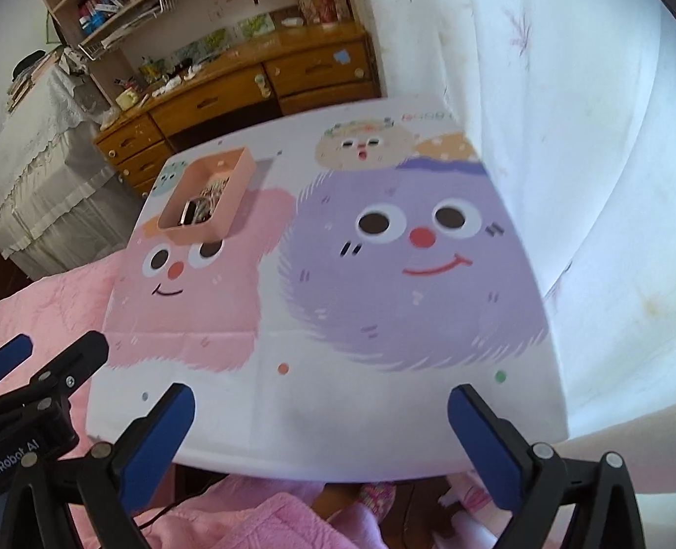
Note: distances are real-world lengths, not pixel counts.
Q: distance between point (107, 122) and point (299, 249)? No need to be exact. 122 centimeters
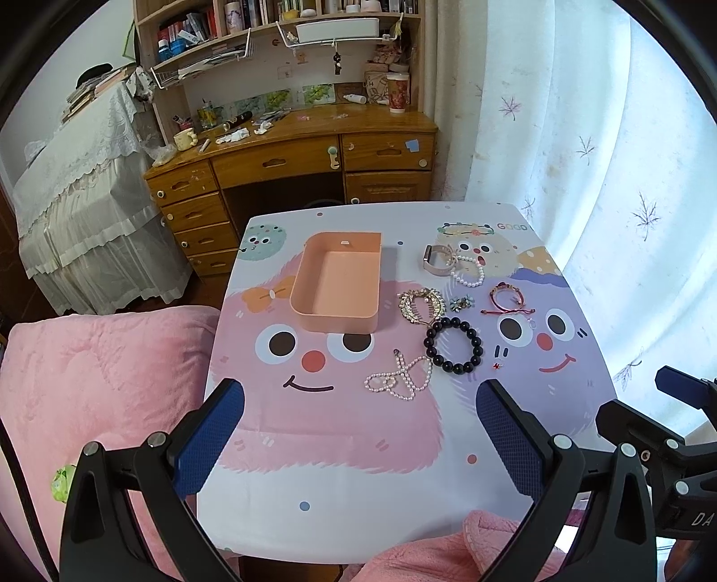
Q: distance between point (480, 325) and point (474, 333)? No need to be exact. 3 centimeters
